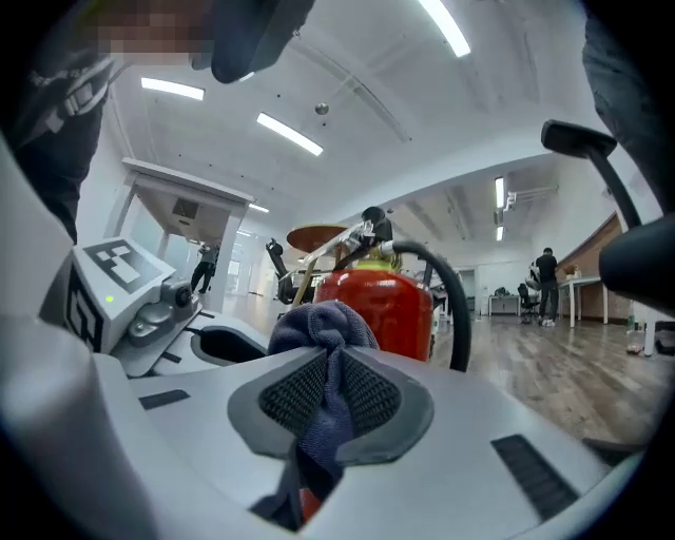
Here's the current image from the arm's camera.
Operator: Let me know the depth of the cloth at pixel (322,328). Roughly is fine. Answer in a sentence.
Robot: It's 0.1 meters away.
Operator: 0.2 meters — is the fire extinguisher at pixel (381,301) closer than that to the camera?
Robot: yep
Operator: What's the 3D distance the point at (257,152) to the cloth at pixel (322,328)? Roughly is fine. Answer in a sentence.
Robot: I get 4.8 meters.
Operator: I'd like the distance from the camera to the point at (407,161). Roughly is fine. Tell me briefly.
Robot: Around 2.4 meters.
